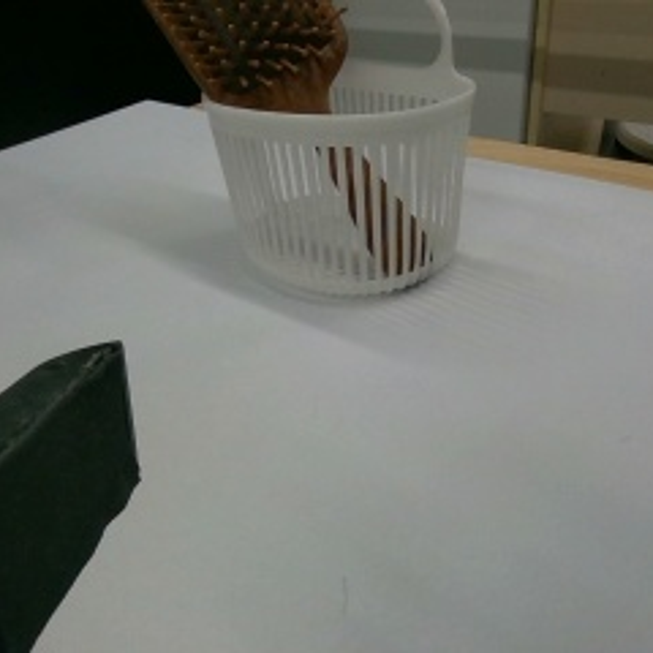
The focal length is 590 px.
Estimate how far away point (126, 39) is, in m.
1.11
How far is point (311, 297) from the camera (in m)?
0.31
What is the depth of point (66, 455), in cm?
7.1
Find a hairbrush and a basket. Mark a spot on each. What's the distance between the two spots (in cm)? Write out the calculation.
Hairbrush: pixel (259, 47), depth: about 28.8 cm
Basket: pixel (344, 180), depth: about 26.5 cm
Gap in the image plane: about 8.2 cm
Depth gap = 28.8 - 26.5 = 2.3 cm
Distance = sqrt(gap in the image plane^2 + depth gap^2) = sqrt(8.2^2 + 2.3^2) = 8.5 cm
